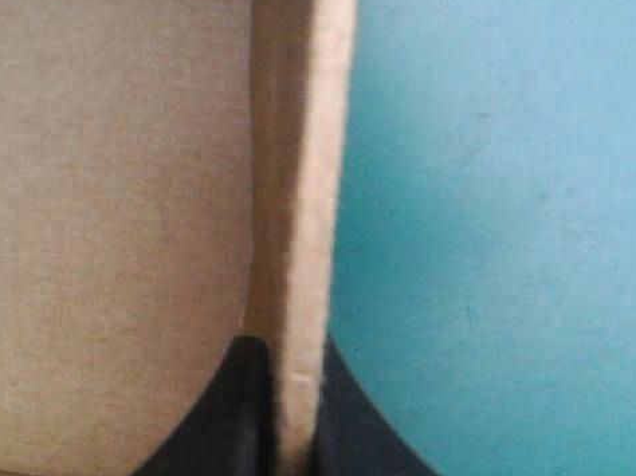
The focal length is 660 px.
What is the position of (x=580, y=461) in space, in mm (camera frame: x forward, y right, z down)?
(209, 78, 67)

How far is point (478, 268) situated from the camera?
0.20 m

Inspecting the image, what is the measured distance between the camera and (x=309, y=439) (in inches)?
3.65

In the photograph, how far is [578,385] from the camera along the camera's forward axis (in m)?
0.20

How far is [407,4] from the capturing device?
0.604 ft

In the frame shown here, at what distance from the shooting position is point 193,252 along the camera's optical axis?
19.0 centimetres

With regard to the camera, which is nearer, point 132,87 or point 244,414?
point 244,414

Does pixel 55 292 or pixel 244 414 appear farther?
pixel 55 292

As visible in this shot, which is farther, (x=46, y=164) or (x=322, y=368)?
(x=46, y=164)

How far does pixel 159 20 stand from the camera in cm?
17.8

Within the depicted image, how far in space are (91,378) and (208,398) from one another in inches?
4.53

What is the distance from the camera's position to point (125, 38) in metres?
0.18

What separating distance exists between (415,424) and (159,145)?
4.48 inches

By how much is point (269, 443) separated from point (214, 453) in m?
0.02

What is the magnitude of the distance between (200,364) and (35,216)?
64mm

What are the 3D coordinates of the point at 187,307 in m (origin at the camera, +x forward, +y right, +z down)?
(0.193, -0.038, 0.020)

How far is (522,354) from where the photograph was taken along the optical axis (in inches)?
7.98

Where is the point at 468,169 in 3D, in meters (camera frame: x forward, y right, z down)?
(0.192, 0.043, -0.020)

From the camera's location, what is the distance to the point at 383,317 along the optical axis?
0.661ft

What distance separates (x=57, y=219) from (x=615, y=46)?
0.532ft
